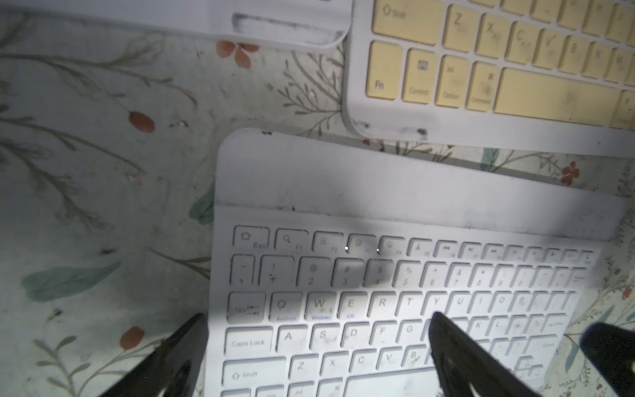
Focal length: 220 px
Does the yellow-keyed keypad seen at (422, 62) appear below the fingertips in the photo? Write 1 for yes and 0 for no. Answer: 0
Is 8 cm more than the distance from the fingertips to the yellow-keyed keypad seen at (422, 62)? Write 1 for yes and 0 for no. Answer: 0
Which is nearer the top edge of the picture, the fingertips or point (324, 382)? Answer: the fingertips
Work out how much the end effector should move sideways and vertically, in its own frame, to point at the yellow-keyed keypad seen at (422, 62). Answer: right 4.4 cm / up 9.3 cm
